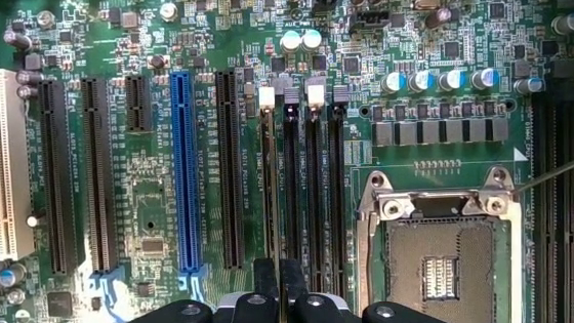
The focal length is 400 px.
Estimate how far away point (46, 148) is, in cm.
18.8
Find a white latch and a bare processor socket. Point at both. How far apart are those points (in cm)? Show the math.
White latch: pixel (267, 96), depth ~ 17.1 cm
Bare processor socket: pixel (441, 271), depth ~ 18.9 cm
Offset in the image plane ~ 11.5 cm
Depth offset = 18.9 - 17.1 = 1.8 cm
Total distance = sqrt(offset in the image plane**2 + depth offset**2) = sqrt(11.5**2 + 1.8**2) = 11.6 cm
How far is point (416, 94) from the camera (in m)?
0.19
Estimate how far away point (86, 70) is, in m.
0.19
